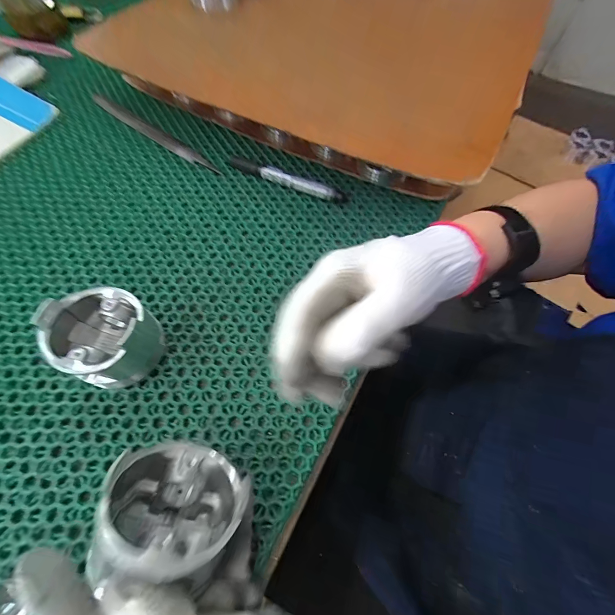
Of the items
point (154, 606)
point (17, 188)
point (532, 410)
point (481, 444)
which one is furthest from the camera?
point (17, 188)

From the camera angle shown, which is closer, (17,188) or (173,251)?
(173,251)

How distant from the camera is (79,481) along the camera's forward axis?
250 mm

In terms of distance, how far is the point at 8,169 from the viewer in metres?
0.394

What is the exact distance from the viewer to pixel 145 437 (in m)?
0.263

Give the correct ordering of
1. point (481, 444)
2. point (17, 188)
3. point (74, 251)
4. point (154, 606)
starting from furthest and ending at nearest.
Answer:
point (17, 188)
point (74, 251)
point (481, 444)
point (154, 606)

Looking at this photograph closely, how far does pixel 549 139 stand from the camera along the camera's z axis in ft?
3.735

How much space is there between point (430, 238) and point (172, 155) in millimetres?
354

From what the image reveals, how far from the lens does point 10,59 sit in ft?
1.554

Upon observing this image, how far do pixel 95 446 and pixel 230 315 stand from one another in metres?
0.145

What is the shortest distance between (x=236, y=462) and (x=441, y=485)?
0.645 feet

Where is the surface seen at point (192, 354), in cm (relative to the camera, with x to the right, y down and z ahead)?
(-10.1, 4.1, 29.5)

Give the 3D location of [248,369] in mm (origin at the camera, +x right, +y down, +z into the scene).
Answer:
(-51, 54, 290)

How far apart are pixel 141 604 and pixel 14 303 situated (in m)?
0.295

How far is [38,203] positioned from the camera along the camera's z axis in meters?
0.371

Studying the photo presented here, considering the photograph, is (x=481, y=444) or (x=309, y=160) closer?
(x=481, y=444)

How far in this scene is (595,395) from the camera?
0.183 meters

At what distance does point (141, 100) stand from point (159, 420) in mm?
438

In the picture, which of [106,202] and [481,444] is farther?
[106,202]

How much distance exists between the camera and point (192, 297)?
1.053 feet

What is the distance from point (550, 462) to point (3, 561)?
1.162ft

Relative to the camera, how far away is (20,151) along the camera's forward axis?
40.5 cm

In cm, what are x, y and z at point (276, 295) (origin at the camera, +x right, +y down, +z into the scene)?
(-3.0, -1.2, 32.5)
